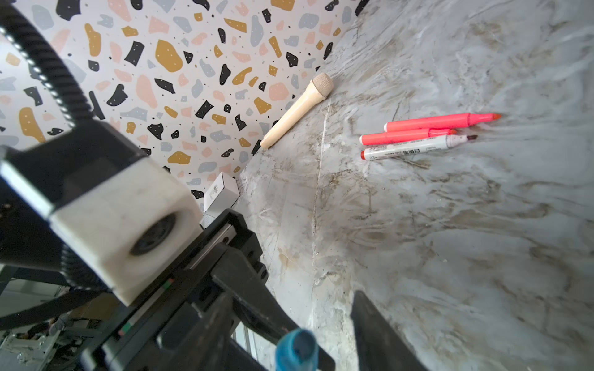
range to the blue pen seen at (295, 340) = 2.8 inches
